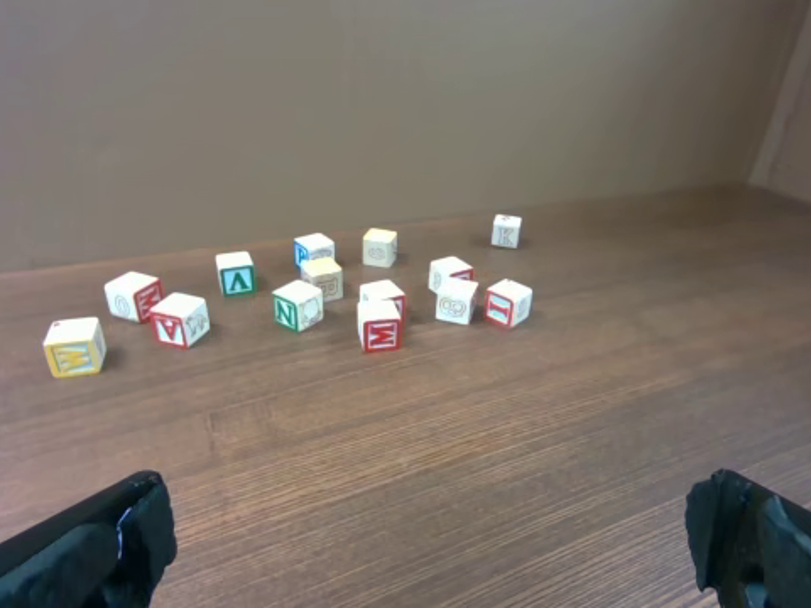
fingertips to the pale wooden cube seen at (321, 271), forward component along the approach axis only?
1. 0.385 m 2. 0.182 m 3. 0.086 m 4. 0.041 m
1. 0.385 m
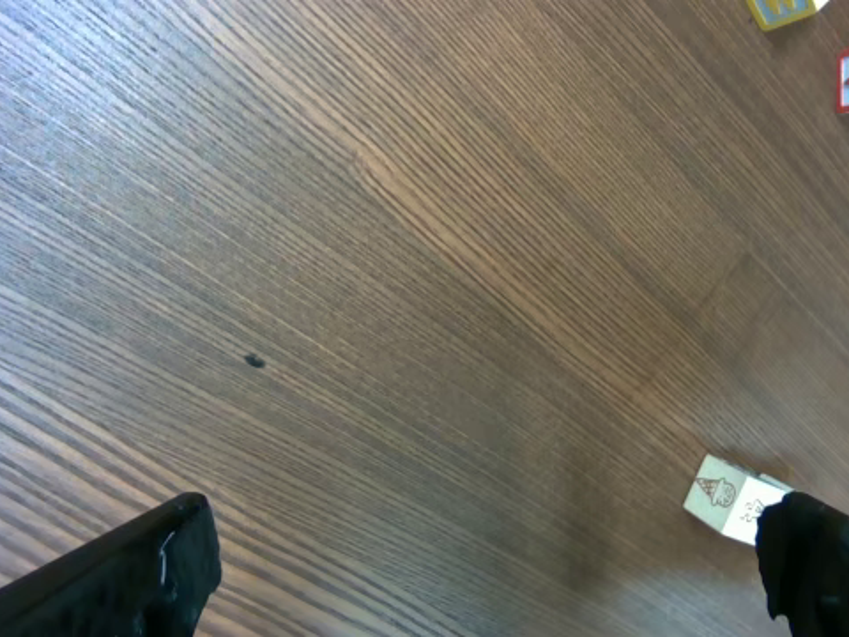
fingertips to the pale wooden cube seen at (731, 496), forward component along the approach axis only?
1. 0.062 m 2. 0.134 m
2. 0.134 m
